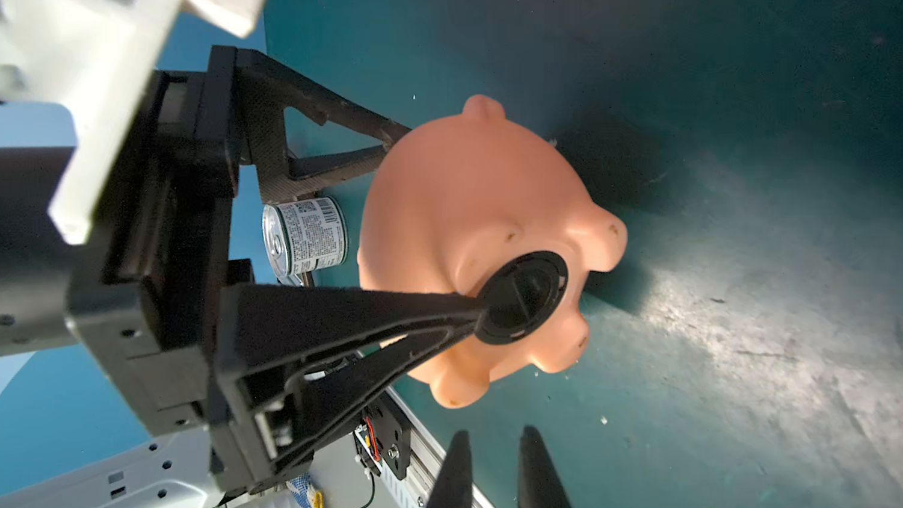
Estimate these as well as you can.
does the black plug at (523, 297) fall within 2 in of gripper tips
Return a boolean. False
